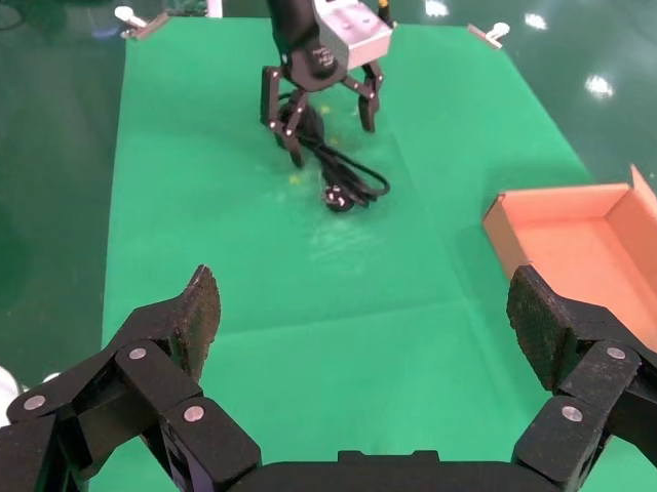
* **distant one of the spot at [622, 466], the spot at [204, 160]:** The spot at [204, 160]
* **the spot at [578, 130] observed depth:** 175.3 cm
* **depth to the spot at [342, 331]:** 39.8 cm
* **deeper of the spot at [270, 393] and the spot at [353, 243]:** The spot at [353, 243]
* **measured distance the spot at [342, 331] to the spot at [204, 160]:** 24.3 cm
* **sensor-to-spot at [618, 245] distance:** 52.6 cm
